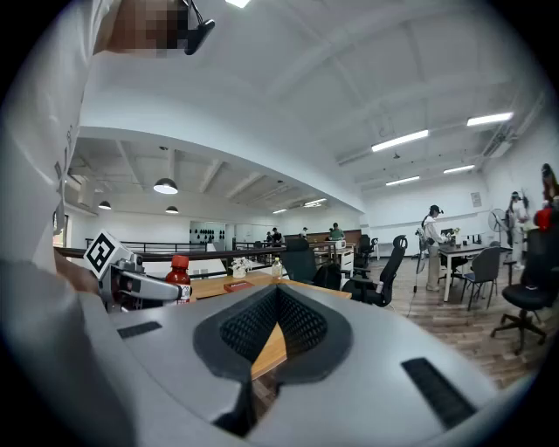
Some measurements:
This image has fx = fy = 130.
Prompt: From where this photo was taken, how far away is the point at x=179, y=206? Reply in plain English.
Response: I'd say 5.00 m.

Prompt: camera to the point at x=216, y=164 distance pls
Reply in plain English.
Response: Approximately 3.73 m.

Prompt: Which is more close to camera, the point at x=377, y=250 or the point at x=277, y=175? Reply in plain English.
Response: The point at x=277, y=175, it seems.

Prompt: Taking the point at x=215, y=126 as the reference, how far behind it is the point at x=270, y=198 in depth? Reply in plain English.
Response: by 4.98 m

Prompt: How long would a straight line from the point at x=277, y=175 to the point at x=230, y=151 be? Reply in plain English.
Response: approx 0.83 m

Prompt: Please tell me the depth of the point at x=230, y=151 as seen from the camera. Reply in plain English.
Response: About 1.45 m from the camera.

